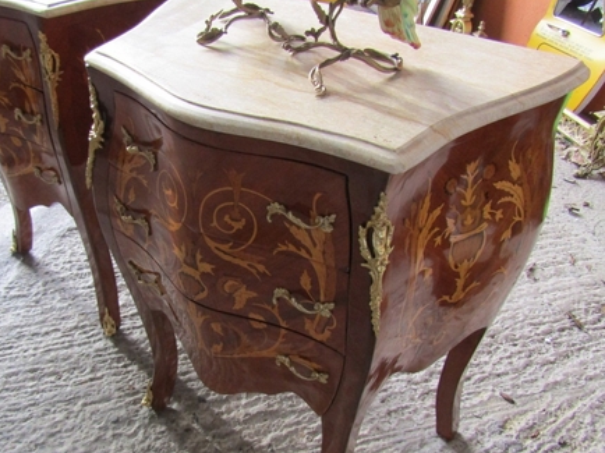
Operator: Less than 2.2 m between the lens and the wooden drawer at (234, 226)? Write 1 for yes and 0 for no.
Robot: 1
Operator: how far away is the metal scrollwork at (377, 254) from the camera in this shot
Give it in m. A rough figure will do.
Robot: 1.3 m
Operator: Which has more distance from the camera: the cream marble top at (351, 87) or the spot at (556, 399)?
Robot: the spot at (556, 399)
